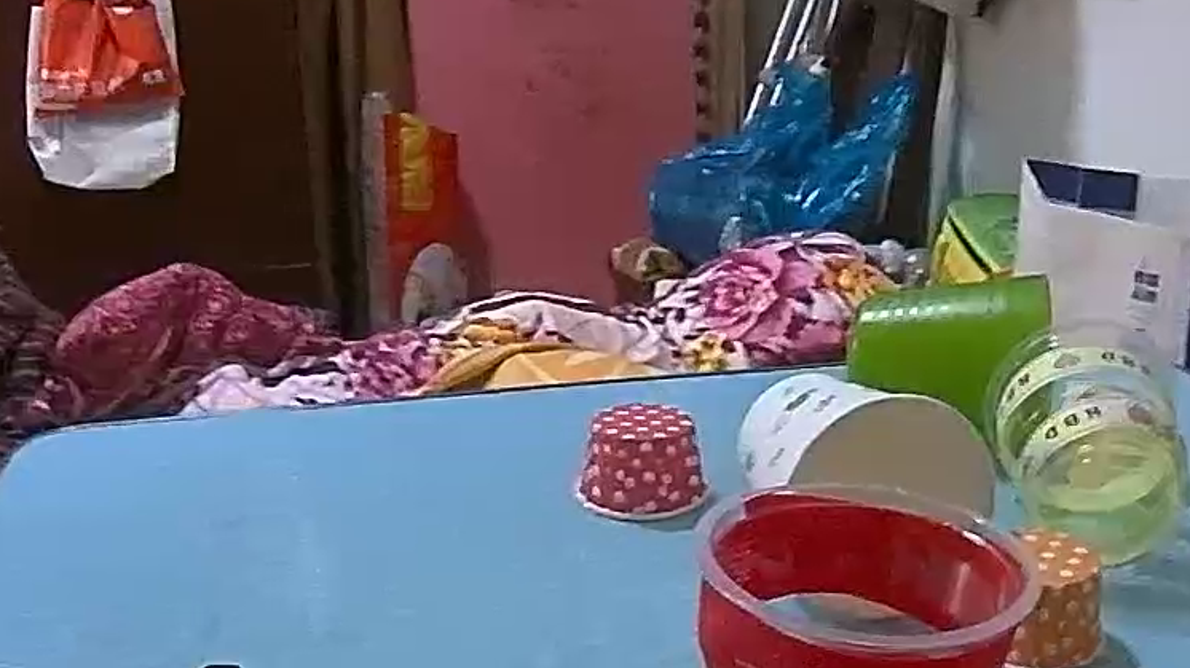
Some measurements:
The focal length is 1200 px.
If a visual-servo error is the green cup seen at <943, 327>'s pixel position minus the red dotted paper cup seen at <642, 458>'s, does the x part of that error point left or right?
Right.
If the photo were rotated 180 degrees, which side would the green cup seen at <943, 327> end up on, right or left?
Left.
